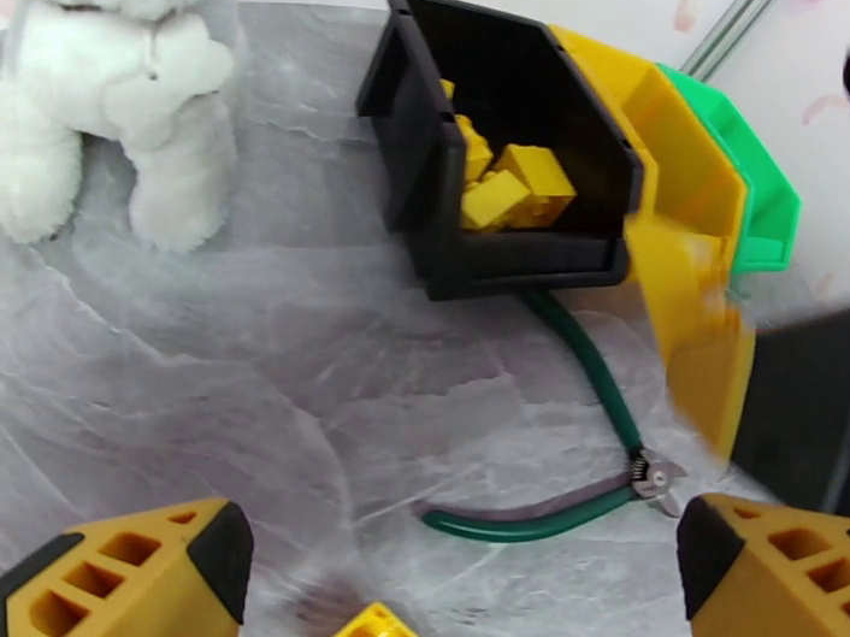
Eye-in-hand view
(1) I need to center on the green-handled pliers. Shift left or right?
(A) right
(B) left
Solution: (A)
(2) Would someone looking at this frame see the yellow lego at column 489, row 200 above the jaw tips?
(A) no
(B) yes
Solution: (B)
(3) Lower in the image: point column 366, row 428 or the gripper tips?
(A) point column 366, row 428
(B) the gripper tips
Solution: (B)
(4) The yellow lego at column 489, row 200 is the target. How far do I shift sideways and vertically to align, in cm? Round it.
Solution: 1 centimetre right, 0 centimetres up
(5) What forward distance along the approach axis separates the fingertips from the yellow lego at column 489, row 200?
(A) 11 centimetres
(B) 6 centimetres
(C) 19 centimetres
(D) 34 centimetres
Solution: (C)
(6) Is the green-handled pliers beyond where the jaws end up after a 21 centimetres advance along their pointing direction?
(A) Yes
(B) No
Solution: (B)
